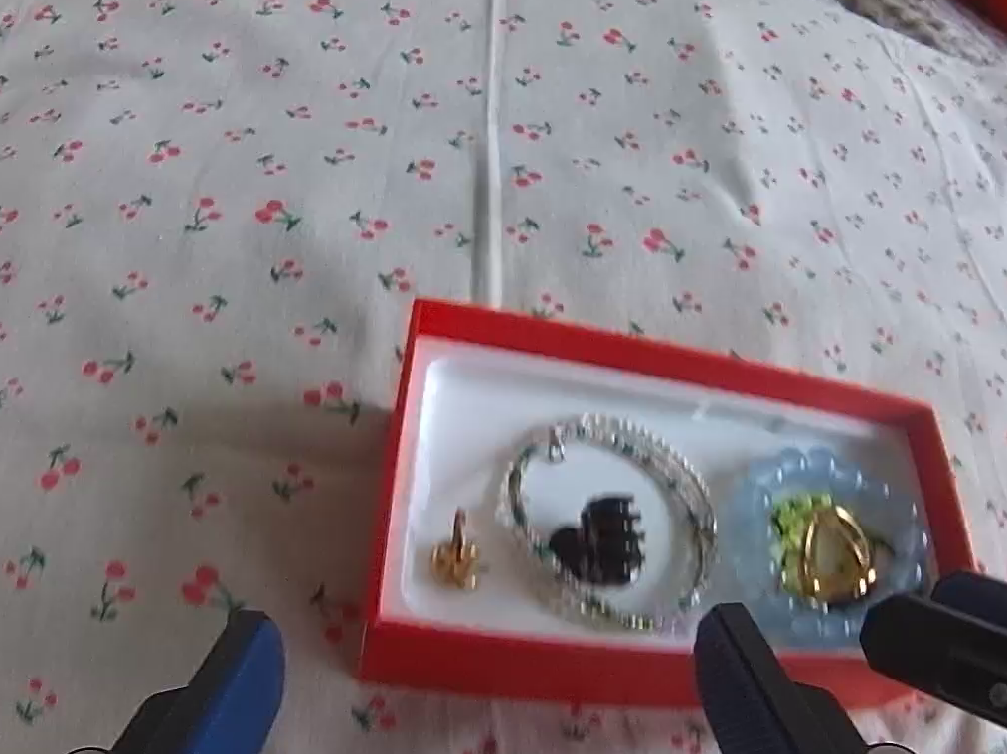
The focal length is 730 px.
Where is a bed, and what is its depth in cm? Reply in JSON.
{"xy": [196, 165], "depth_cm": 27.9}
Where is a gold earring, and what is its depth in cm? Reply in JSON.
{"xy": [457, 557], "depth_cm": 18.1}
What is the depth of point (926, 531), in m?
0.207
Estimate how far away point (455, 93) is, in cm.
33.6
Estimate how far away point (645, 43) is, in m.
0.365
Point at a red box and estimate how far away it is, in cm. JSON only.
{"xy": [395, 501], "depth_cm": 17.7}
